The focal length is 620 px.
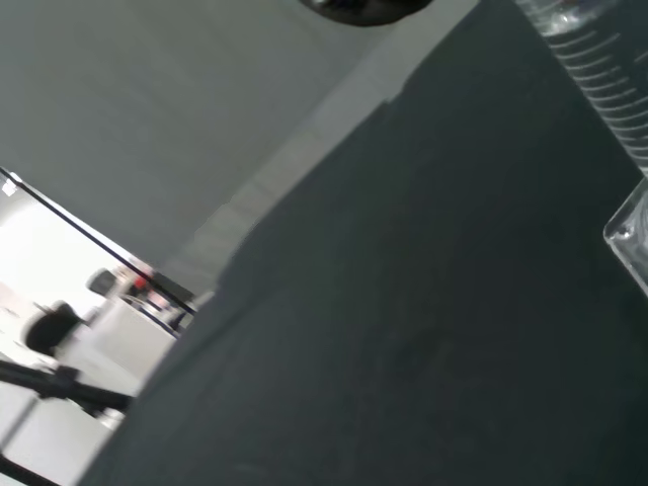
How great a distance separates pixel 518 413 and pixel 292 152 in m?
1.733

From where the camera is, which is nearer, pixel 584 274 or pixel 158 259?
pixel 584 274

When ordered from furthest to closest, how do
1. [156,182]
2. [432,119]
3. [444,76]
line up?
[156,182]
[444,76]
[432,119]

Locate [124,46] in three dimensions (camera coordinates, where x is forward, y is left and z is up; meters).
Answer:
(1.717, 0.558, 0.546)

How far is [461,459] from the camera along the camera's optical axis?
0.576 ft

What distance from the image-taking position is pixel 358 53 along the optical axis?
1629 mm

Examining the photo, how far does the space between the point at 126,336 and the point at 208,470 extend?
2.401 meters

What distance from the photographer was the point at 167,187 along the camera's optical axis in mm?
2033

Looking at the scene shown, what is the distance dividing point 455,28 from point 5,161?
6.003ft

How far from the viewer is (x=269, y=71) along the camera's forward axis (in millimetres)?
1701

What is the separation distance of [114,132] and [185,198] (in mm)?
301

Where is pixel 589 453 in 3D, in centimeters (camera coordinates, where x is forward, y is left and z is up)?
(14.2, -6.0, -4.8)

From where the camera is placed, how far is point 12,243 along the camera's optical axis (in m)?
6.572

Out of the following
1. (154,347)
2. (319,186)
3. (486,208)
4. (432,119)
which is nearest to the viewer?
(486,208)

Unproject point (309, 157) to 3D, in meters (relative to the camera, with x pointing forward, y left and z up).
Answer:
(1.866, 0.053, 0.262)

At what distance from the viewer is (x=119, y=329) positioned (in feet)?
8.434

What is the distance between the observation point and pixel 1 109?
1.921 metres

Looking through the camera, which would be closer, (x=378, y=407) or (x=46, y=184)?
(x=378, y=407)

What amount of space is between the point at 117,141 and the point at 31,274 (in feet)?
17.206

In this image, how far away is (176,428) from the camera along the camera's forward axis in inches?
17.68

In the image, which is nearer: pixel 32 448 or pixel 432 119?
pixel 432 119

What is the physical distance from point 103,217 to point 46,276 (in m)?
4.924

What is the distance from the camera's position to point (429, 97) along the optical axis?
0.544 metres
